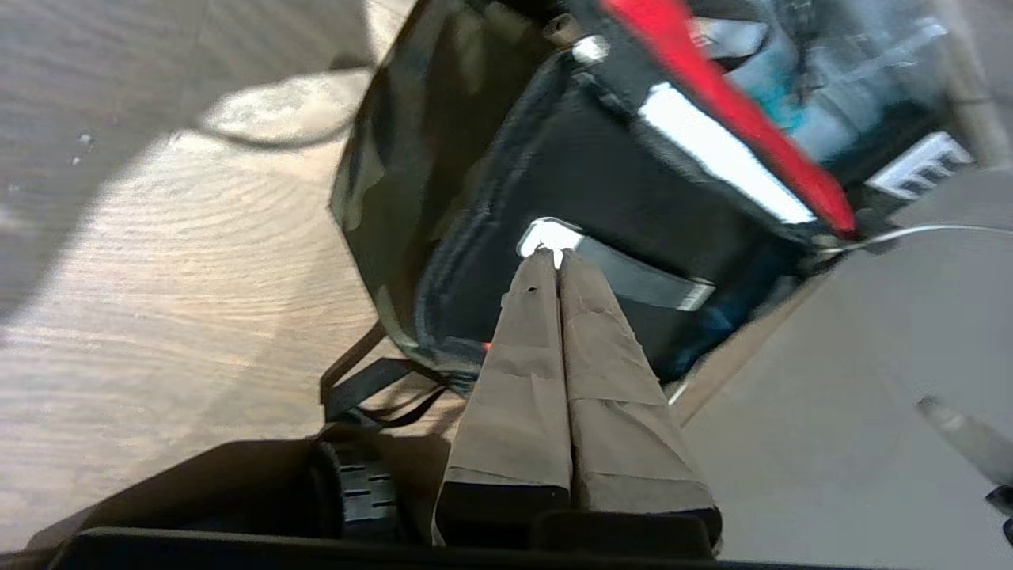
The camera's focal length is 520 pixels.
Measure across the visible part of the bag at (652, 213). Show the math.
Physical size: about 37.2 cm
Edge pixels: (333, 213), (851, 213)
Size in pixels = 851 - 333 = 518 px
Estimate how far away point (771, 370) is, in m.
0.892
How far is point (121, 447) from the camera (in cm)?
43.7
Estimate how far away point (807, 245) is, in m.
0.375
